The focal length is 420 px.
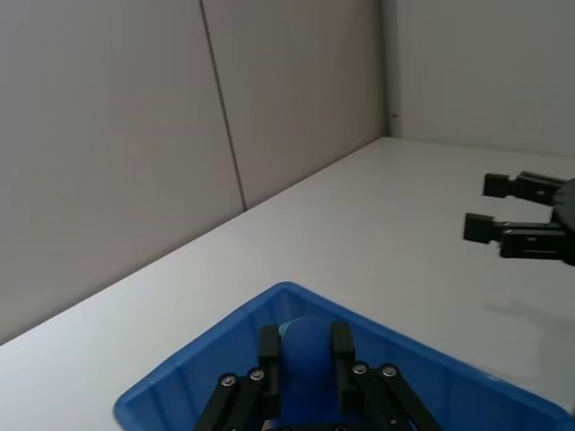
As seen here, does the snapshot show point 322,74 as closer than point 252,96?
No

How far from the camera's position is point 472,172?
2.386 feet

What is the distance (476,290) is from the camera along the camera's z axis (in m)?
0.455

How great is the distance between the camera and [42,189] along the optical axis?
479 mm

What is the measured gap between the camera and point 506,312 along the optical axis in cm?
41.8

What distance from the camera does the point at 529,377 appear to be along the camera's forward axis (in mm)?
348

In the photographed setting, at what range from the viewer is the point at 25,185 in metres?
0.465

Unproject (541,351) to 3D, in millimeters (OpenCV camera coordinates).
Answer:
(223, 119, 370)

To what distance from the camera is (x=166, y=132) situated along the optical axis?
579mm

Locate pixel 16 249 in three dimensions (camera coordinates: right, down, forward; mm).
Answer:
(-312, 39, 473)

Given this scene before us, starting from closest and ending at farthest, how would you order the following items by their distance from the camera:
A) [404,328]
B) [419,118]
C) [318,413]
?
[318,413], [404,328], [419,118]

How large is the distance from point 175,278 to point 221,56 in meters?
0.334

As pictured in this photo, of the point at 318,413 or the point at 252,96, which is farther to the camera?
the point at 252,96

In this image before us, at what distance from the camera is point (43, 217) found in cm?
48.7

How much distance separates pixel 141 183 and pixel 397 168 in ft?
1.536

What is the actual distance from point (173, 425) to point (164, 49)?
454 millimetres

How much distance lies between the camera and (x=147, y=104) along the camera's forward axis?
0.550 meters

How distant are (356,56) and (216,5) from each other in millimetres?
351

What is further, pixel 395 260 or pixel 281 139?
pixel 281 139

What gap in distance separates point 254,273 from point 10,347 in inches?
11.57

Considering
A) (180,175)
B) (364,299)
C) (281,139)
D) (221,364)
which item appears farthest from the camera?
(281,139)

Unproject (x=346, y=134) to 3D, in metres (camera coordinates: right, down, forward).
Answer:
(0.126, -0.174, 0.882)

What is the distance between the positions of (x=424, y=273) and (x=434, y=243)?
6.7 centimetres
